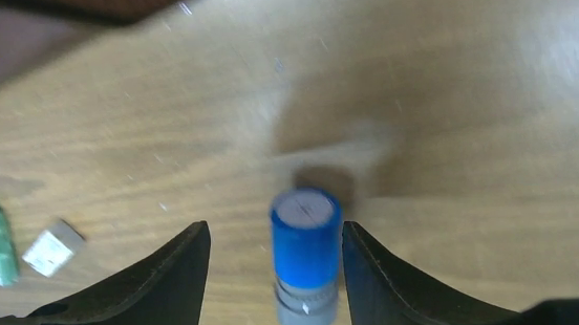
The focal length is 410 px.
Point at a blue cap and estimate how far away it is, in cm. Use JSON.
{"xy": [305, 216], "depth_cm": 15.4}
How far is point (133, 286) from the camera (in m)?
0.089
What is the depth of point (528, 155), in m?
0.131
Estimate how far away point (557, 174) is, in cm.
13.1
